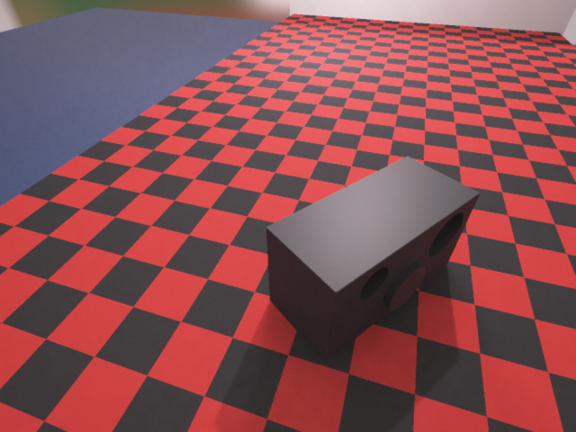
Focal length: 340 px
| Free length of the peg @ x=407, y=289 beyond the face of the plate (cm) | 0.6 cm |
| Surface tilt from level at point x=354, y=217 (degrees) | 0° |
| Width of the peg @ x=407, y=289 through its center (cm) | 4.2 cm |
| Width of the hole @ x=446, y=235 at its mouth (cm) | 4.2 cm |
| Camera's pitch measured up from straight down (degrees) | 49° |
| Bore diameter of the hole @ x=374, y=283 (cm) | 2.7 cm |
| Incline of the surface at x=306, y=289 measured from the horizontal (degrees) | 90° |
